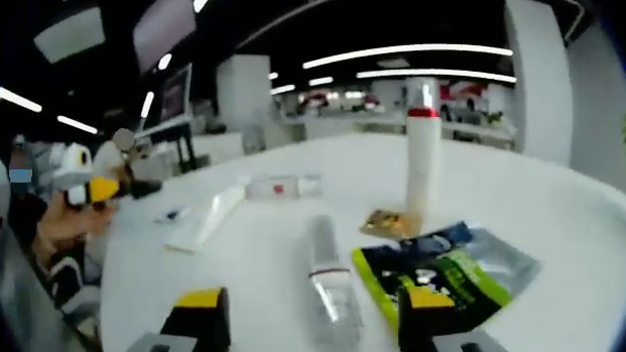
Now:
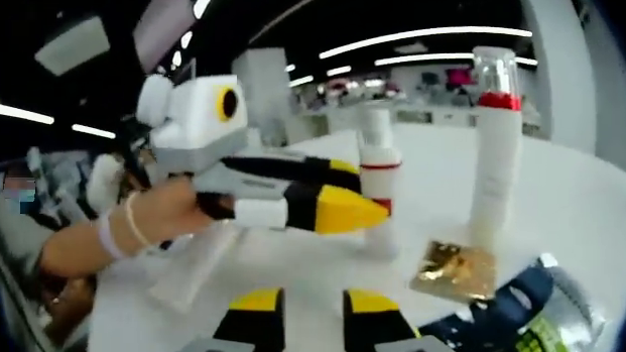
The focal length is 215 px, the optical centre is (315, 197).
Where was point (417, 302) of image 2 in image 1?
[363, 238]
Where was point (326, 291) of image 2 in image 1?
[301, 234]
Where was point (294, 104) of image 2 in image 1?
[274, 111]
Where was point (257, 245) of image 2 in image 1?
[251, 212]
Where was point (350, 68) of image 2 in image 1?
[332, 79]
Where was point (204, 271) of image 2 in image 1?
[212, 227]
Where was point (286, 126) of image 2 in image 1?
[265, 133]
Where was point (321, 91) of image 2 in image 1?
[301, 100]
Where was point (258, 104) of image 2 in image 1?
[241, 109]
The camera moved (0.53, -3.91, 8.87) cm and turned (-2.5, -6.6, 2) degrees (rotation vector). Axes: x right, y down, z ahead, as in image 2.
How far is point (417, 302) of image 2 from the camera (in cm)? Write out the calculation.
Same point in image 1: (363, 238)
Lens distortion: too large to triangulate
Estimated depth: about 12.1 cm
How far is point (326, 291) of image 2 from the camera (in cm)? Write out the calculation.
Same point in image 1: (301, 234)
Lens distortion: too large to triangulate
Estimated depth: about 14.7 cm
